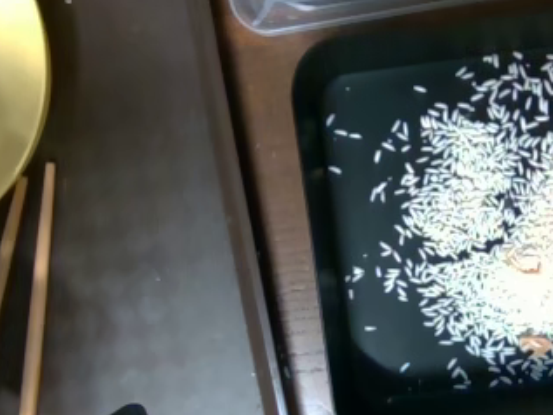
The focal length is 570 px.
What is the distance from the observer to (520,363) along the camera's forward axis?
0.272m

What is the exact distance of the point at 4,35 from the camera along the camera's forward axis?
0.982 ft

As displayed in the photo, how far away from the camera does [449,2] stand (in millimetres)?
270

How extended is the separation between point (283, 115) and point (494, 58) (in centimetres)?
10.7

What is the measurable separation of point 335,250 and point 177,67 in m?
0.120

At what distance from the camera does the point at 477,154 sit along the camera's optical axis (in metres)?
0.272

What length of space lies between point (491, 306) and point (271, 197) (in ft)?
0.407

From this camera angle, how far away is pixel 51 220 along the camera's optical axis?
0.306 meters

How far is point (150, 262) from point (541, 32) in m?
0.224

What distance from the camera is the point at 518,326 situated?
27.1cm

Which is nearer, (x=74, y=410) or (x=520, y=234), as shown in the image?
(x=520, y=234)

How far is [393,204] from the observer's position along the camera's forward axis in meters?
0.279

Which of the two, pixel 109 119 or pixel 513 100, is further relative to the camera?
pixel 109 119

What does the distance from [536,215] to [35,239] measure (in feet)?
0.836

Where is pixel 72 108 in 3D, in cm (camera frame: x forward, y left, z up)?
(30.2, 10.1, 4.9)

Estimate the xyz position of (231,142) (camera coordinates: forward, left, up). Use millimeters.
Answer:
(290, 21, 32)

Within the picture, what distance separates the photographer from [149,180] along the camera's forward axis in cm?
29.7

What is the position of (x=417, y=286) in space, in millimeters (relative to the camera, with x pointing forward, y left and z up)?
(279, -72, -40)

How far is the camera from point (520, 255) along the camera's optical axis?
0.269 metres

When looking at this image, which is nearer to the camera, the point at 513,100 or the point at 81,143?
the point at 513,100

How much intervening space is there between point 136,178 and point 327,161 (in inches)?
3.81
